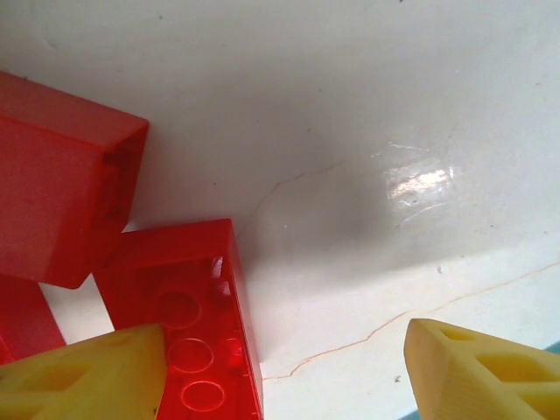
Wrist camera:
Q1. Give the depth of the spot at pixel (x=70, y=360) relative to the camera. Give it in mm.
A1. Its depth is about 71 mm.

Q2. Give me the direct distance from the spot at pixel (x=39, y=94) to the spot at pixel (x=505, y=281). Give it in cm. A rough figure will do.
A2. Estimated: 15 cm.

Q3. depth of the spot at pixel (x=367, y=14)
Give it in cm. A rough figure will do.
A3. Depth: 8 cm.

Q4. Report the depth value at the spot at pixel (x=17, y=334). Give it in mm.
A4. That's 93 mm.

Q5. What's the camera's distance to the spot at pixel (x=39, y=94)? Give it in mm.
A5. 75 mm, roughly.

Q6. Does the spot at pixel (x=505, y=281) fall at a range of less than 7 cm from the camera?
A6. no

